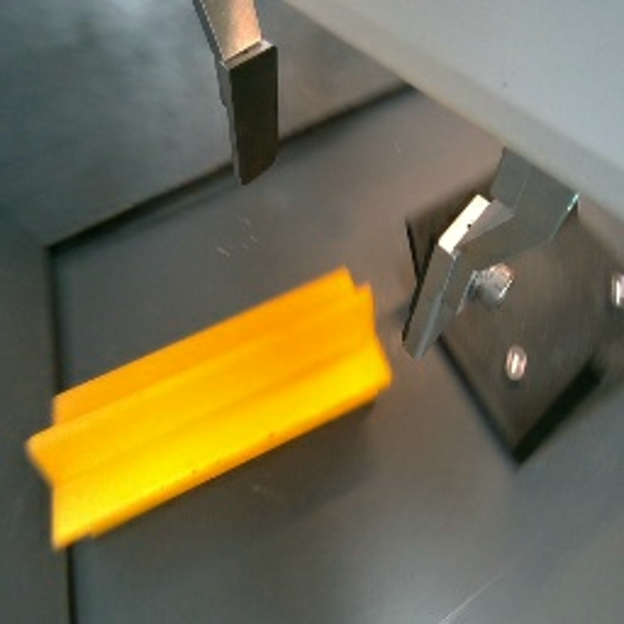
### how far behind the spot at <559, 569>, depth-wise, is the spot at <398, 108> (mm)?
149 millimetres

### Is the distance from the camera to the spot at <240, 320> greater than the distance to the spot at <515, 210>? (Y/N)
Y

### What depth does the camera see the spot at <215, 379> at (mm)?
164 millimetres

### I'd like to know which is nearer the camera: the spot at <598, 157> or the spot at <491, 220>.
The spot at <598, 157>

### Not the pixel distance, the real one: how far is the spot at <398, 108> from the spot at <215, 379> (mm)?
242 millimetres

